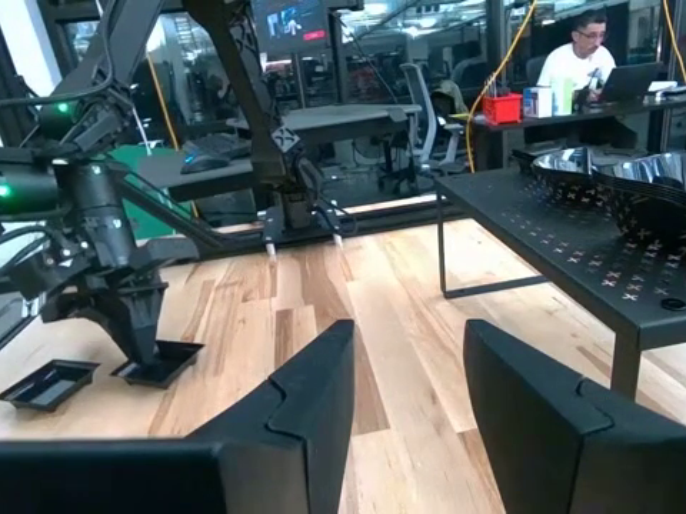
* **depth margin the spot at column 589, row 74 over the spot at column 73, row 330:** 1939 mm.
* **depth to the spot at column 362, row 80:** 3112 mm.
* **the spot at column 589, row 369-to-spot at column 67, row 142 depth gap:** 67 mm.
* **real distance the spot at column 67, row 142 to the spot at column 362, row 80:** 2912 mm.
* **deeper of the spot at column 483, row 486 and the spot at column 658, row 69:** The spot at column 658, row 69.
